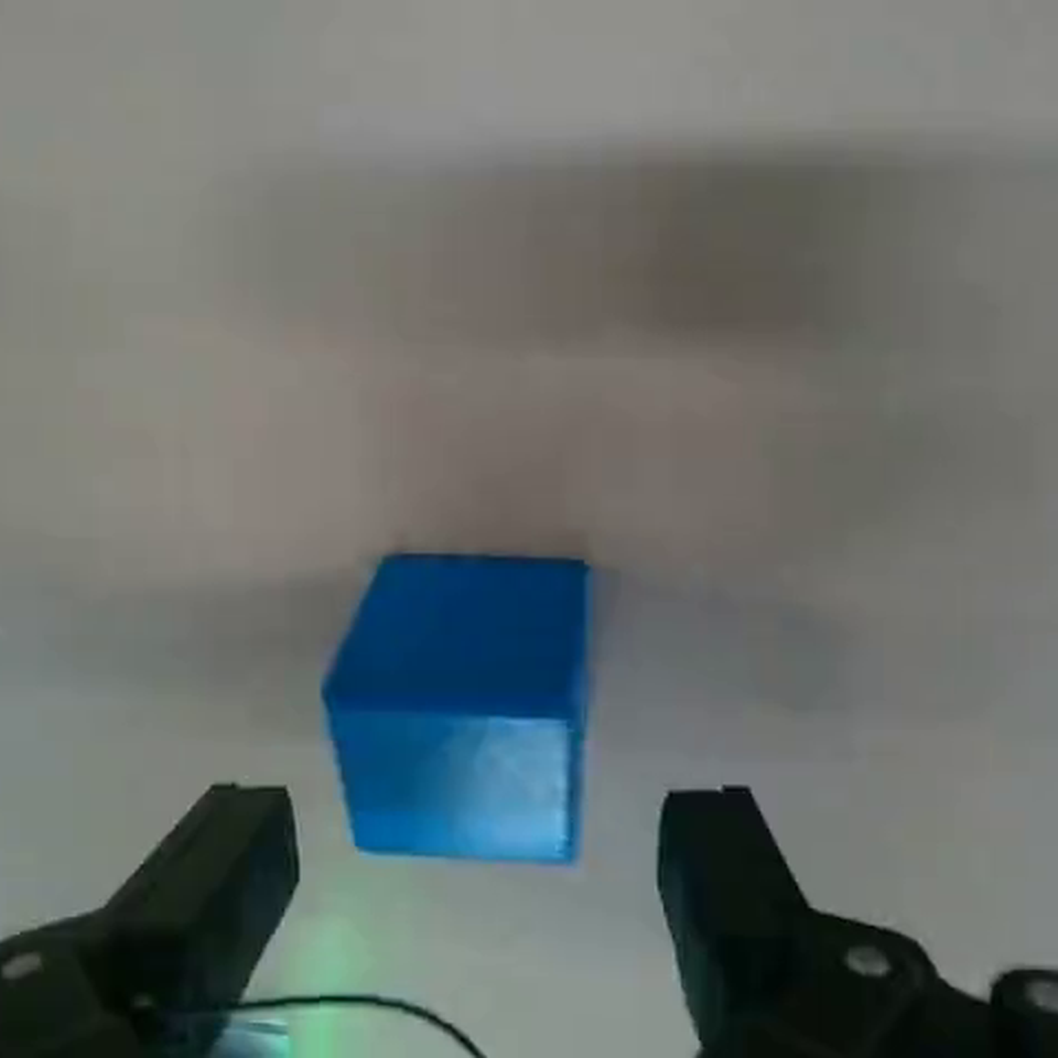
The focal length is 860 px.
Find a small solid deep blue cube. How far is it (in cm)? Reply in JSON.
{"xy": [455, 684], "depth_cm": 16.1}
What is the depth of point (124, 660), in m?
0.233
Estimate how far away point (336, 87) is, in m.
0.152
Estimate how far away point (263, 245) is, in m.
0.168
